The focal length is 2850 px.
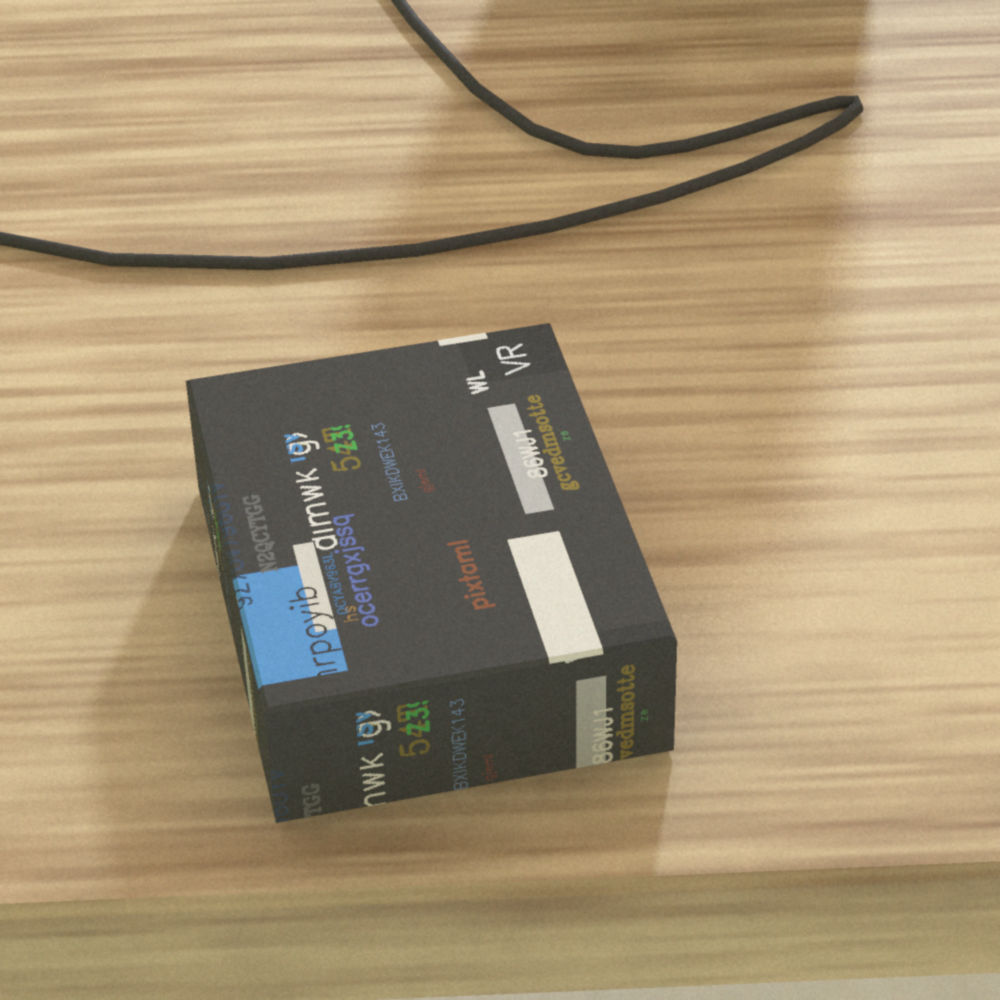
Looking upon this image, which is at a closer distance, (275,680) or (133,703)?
(275,680)

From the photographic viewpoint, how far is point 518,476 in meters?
0.530

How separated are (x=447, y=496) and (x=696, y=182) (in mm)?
149

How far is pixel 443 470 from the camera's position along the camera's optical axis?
53.1 cm

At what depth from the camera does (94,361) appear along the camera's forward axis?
605 mm

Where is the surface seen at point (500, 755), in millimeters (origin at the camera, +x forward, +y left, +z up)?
(506, 0, -45)

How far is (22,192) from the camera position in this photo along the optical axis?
2.140ft

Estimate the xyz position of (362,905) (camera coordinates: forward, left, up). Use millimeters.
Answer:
(493, 24, -70)

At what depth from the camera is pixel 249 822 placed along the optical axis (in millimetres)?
505

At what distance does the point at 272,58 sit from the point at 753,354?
16.1cm

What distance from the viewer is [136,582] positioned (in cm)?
55.3

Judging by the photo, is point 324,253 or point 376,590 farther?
point 324,253

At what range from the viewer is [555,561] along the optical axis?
512mm

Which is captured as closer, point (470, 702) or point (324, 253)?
point (470, 702)

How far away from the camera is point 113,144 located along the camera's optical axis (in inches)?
26.23

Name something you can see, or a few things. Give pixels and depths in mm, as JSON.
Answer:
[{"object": "box", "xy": [428, 572], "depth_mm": 511}]

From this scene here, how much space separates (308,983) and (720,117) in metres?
0.255

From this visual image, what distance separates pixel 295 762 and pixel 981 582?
14.2cm
